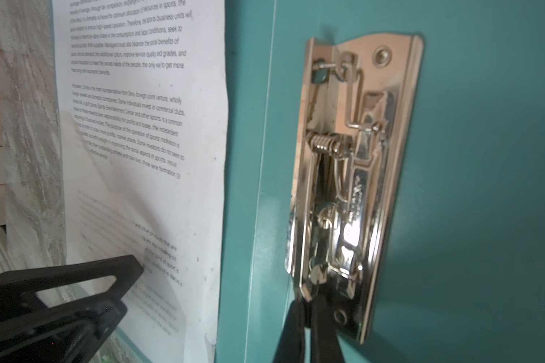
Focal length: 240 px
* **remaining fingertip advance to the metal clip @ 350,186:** 9 millimeters.
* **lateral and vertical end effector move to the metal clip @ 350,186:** Right 17 millimeters, then up 47 millimeters.
